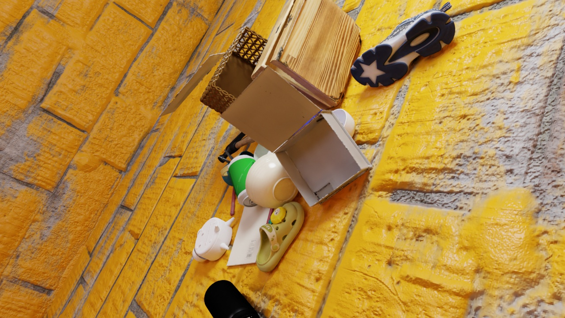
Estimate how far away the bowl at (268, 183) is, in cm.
103.6
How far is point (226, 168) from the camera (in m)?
1.275
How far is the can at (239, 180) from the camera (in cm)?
117.2
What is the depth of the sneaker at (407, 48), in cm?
99.0
